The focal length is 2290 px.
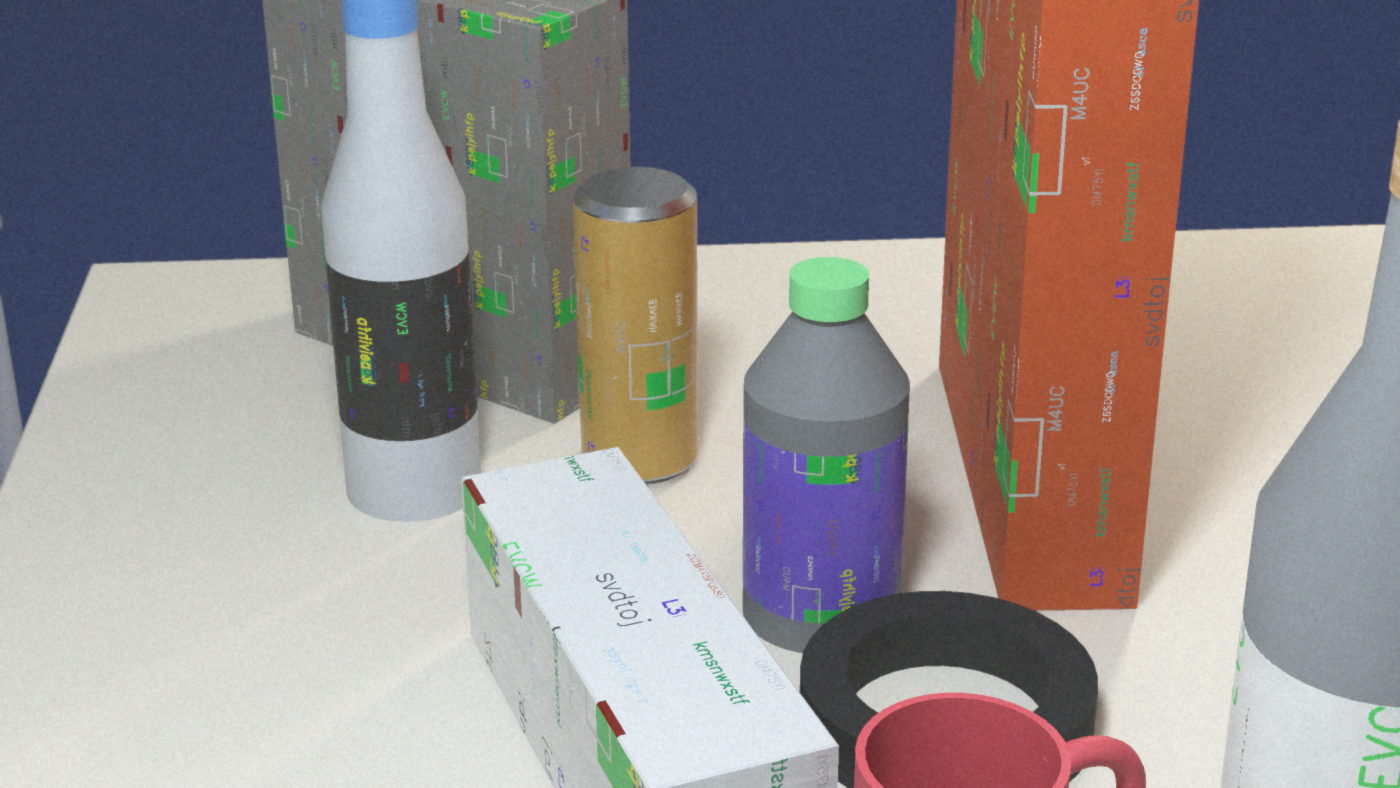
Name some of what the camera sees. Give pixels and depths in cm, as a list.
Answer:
- can (638, 318): 97.7 cm

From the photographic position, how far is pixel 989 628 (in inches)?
34.64

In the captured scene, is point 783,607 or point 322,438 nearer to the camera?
point 783,607

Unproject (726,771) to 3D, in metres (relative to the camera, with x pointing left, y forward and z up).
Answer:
(-0.008, 0.716, -0.118)

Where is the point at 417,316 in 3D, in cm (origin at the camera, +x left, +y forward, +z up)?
(11.7, 94.8, 3.2)

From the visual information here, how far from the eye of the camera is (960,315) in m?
1.036

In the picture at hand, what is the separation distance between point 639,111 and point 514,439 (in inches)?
90.29

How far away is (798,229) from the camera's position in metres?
2.935

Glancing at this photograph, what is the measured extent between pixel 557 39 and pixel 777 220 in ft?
6.487

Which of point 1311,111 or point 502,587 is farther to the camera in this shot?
point 1311,111

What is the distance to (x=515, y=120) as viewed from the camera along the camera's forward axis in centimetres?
100.8

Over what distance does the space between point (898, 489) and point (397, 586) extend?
0.216 metres

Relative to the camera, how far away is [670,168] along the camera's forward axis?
3118mm

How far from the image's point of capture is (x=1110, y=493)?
0.903 metres

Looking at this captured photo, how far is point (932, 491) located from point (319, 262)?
0.328 m

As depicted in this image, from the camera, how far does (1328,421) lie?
613 millimetres

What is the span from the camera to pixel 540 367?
1060mm
